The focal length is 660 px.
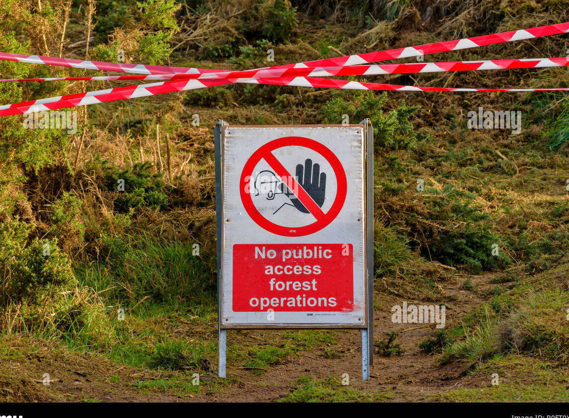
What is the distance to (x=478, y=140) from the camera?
10.9m

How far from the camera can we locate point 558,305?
5393 millimetres

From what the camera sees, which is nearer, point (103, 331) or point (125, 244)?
point (103, 331)

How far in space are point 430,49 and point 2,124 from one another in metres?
4.37

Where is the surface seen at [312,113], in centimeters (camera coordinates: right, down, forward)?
(49, -165, 1144)

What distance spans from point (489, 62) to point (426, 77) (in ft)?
22.6

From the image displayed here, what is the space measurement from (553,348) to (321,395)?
172 cm

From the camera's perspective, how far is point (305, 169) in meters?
4.85

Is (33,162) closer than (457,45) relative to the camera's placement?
No

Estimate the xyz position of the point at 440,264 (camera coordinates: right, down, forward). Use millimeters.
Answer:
(1831, 655, 7816)

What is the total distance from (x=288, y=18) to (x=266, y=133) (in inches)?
372

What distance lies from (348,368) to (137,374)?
1.71 m

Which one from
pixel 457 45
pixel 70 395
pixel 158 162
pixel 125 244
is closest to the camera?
pixel 70 395

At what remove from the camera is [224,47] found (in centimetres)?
1368

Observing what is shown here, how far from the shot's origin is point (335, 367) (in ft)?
18.1

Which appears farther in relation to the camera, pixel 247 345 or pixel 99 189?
pixel 99 189

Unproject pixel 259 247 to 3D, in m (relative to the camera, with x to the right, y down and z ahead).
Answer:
(-0.18, 0.28, 4.84)

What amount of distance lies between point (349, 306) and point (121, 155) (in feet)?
16.4

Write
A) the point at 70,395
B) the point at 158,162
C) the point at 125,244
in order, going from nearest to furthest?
the point at 70,395
the point at 125,244
the point at 158,162

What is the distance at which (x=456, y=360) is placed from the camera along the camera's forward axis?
5267 mm

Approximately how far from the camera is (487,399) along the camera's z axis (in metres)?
4.11

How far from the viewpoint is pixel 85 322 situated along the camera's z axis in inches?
220

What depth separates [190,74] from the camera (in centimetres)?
527
